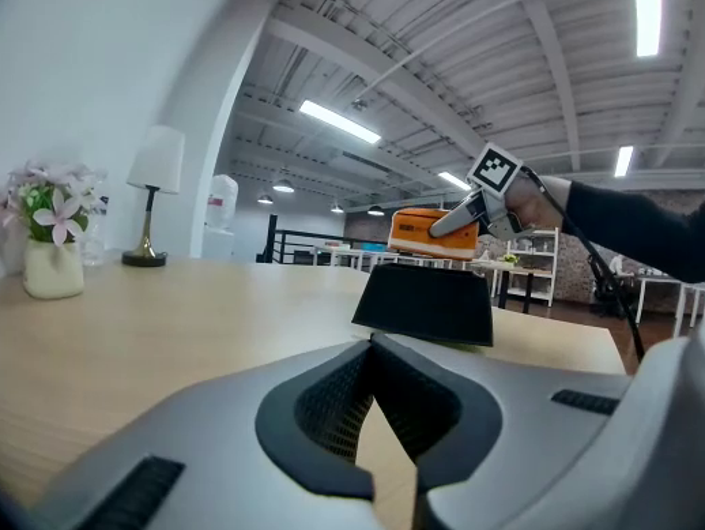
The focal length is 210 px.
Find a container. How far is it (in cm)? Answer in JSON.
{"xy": [425, 304], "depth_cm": 29.1}
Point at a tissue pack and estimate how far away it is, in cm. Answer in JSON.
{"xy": [411, 232], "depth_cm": 37.1}
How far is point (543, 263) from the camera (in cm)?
324.3
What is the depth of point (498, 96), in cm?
201.9
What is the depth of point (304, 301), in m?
0.393
